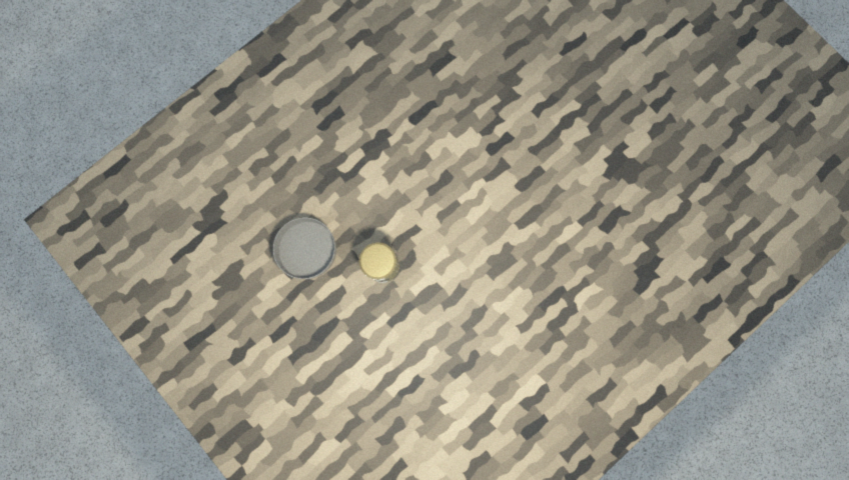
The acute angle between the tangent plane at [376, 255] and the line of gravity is 90 deg.
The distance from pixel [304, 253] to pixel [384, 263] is 20 cm.
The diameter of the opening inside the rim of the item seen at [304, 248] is 12 cm.
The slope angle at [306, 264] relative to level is 0 deg.
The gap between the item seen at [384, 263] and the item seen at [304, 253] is 6 cm.
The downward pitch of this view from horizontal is 82 deg.
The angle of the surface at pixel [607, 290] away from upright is 90 deg.
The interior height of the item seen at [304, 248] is 3 cm.
